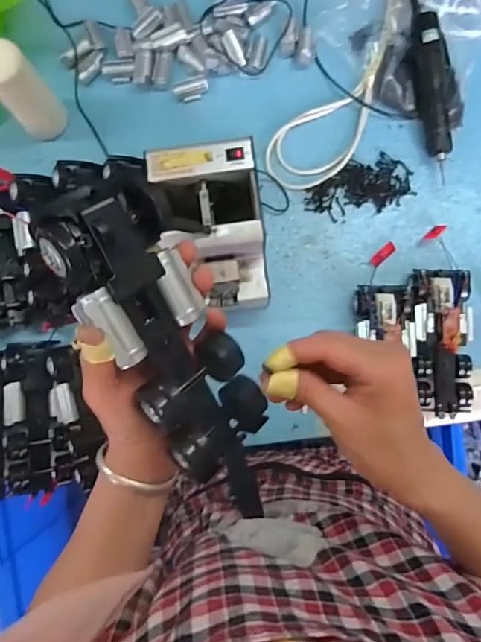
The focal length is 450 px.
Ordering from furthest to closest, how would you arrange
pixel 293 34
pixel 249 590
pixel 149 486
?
pixel 293 34
pixel 149 486
pixel 249 590

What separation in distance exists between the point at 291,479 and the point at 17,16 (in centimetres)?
78.7

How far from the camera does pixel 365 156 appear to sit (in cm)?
64.8

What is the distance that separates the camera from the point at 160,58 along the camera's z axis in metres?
0.659

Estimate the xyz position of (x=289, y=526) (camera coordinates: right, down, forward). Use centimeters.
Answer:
(3.9, 16.4, 36.3)

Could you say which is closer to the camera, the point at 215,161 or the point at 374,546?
the point at 374,546

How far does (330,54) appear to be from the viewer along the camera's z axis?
0.667 m

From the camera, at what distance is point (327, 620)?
9.52 inches

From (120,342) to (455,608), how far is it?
25.4 cm

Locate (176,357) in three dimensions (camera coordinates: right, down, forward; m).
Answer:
(-0.043, 0.024, 0.303)

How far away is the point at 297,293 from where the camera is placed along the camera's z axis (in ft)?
2.094

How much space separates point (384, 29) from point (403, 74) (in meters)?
0.076

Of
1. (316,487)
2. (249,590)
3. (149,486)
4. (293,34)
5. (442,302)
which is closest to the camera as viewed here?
(249,590)

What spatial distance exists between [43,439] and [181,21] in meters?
0.626

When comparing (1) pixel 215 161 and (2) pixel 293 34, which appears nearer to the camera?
(1) pixel 215 161

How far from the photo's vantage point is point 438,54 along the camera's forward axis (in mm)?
625

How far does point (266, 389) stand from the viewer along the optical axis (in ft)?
0.872

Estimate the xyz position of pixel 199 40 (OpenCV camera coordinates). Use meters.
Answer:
(-0.058, -0.397, 0.642)

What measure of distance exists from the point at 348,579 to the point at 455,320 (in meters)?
0.386

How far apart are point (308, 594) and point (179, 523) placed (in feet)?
0.823

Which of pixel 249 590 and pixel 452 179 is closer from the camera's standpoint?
pixel 249 590

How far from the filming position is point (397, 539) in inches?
12.88

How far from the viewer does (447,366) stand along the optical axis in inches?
22.98
